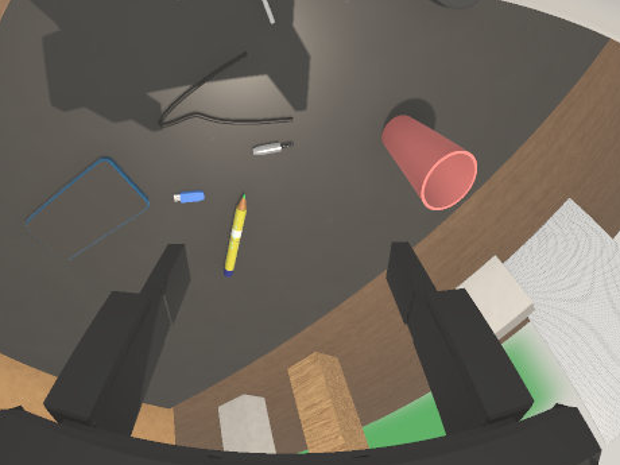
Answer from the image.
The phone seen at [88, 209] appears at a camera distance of 305 millimetres.
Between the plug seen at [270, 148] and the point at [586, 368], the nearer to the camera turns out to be the plug seen at [270, 148].
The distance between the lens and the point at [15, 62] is 187 millimetres.
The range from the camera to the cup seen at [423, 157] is 284 millimetres.
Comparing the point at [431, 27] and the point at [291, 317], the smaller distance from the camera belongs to the point at [431, 27].
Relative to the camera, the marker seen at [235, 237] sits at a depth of 382 millimetres.
